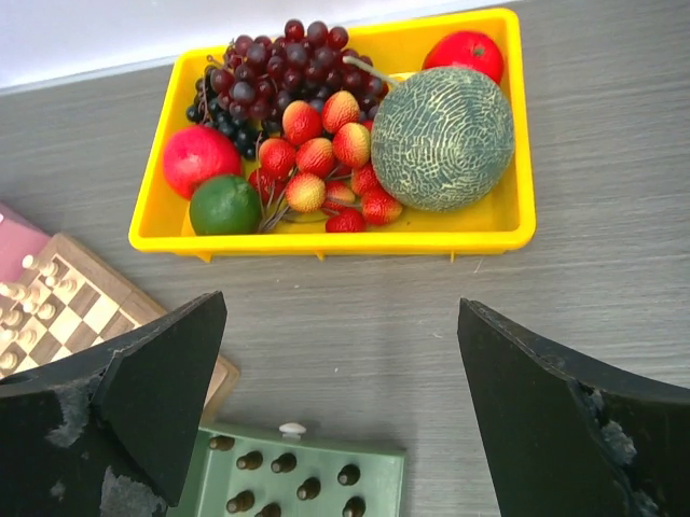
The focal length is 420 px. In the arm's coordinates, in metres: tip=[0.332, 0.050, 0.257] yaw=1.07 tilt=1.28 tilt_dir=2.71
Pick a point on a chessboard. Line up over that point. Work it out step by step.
Chessboard: pixel (70, 304)
Going straight down, the gripper lands at: (410, 384)
Error right in the picture: about -0.347 m
Error up in the picture: about 0.085 m
Picture right, in the arm's axes = (cos(yaw), sin(yaw)) = (cos(1.07), sin(1.07)) = (0.480, 0.877)
Picture up, in the arm's axes = (-sin(yaw), cos(yaw)) = (-0.877, 0.480)
Move = error right * picture right + error up * picture up = -0.347 * (0.480, 0.877) + 0.085 * (-0.877, 0.480) = (-0.241, -0.264) m
Target = tip + move = (0.332, 0.050) + (-0.241, -0.264) = (0.091, -0.214) m
Distance to move = sqrt((-0.241)^2 + (-0.264)^2) = 0.357 m
Lined up already (within 0.02 m)? 0.357 >= 0.02, so no
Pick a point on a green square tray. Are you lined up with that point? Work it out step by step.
Green square tray: pixel (214, 478)
Going straight down, the gripper lands at: (410, 384)
Error right in the picture: about -0.177 m
Error up in the picture: about -0.078 m
Picture right, in the arm's axes = (cos(yaw), sin(yaw)) = (cos(1.07), sin(1.07)) = (0.480, 0.877)
Picture up, in the arm's axes = (-sin(yaw), cos(yaw)) = (-0.877, 0.480)
Move = error right * picture right + error up * picture up = -0.177 * (0.480, 0.877) + (-0.078) * (-0.877, 0.480) = (-0.017, -0.193) m
Target = tip + move = (0.332, 0.050) + (-0.017, -0.193) = (0.315, -0.143) m
Distance to move = sqrt((-0.017)^2 + (-0.193)^2) = 0.194 m
Lined up (within 0.02 m)? 0.194 >= 0.02, so no
